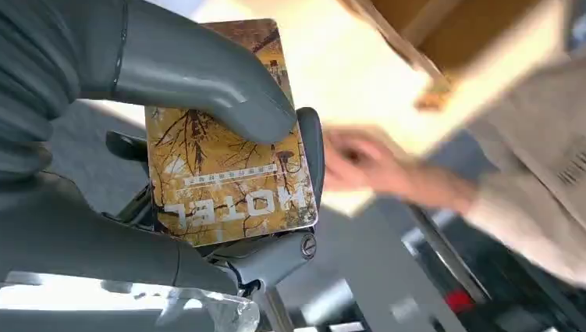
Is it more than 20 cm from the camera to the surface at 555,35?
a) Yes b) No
a)
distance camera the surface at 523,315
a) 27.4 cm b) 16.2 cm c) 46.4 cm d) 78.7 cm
d)
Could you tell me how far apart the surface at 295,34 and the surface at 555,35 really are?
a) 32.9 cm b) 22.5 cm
a)
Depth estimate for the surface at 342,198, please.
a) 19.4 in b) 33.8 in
a)
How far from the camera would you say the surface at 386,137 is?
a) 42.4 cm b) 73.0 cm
a)
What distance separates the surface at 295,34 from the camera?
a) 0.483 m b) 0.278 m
b)
